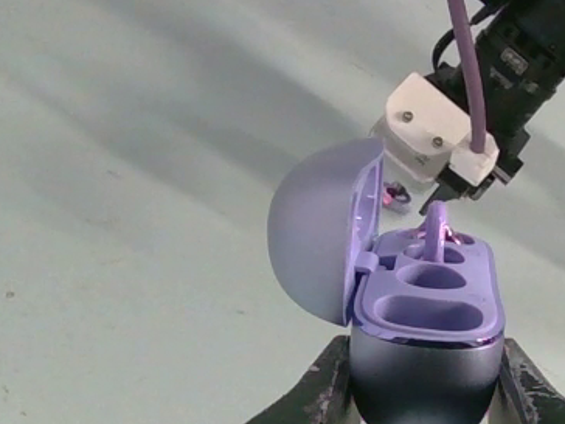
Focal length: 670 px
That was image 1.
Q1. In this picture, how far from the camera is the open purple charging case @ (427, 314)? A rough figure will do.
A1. 118mm.

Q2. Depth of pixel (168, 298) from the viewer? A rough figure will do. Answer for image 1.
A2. 432mm.

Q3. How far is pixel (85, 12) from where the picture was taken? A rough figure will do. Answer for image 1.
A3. 570mm.

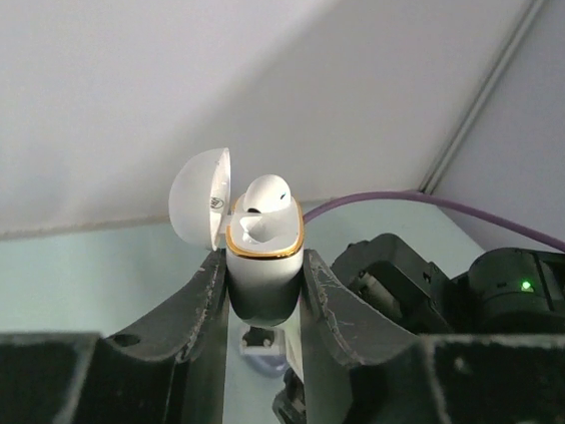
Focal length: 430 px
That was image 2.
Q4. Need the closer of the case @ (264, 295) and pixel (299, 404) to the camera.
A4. The case @ (264, 295).

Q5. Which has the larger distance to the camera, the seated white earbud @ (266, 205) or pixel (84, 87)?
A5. Pixel (84, 87).

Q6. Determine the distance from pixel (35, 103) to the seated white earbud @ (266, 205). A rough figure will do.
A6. 504mm.

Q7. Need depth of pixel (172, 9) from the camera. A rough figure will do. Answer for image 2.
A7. 524mm.

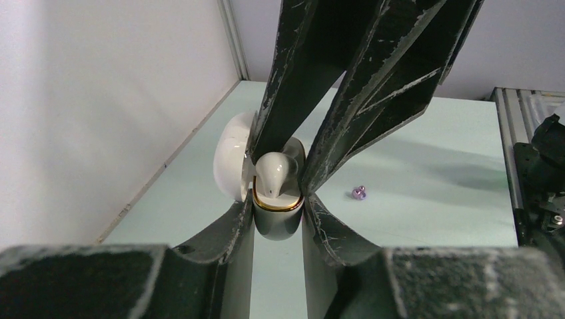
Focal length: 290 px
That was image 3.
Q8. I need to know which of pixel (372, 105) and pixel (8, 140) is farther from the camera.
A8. Pixel (8, 140).

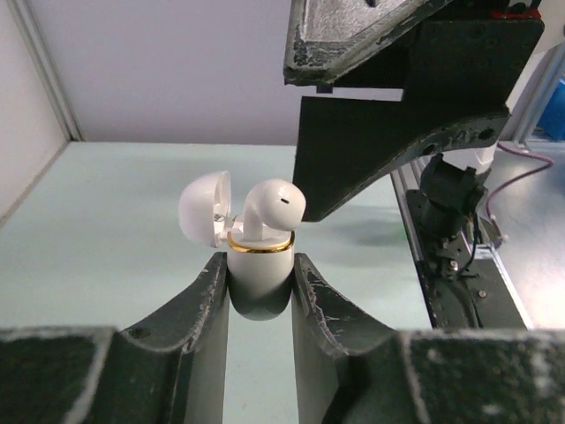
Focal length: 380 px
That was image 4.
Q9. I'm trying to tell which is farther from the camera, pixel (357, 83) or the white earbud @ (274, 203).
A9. Pixel (357, 83).

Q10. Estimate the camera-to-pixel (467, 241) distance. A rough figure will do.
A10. 621mm.

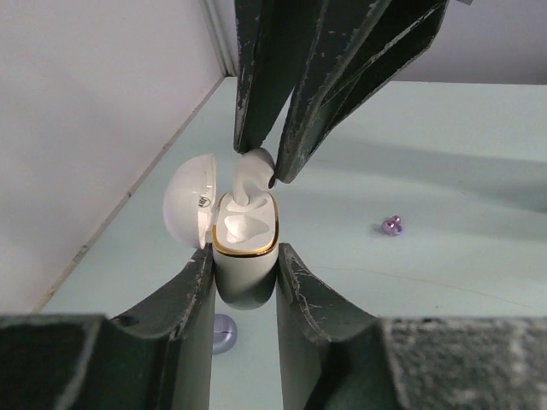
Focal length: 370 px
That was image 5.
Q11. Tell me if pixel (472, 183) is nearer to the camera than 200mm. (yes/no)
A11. No.

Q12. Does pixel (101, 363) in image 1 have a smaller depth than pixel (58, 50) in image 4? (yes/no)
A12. Yes.

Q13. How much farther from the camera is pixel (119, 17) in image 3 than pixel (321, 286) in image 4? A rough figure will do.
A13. 438mm.

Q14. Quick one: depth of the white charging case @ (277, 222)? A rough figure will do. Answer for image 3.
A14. 119mm.

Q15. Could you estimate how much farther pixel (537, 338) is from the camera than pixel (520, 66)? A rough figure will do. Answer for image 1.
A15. 95mm.

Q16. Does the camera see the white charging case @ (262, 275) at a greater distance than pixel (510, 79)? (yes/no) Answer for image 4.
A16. No.

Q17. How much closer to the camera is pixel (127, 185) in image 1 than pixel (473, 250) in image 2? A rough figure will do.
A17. 429mm.

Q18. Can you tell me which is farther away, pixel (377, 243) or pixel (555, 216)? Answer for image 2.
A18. Pixel (555, 216).

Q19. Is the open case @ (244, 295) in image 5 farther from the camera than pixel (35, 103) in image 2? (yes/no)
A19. No.

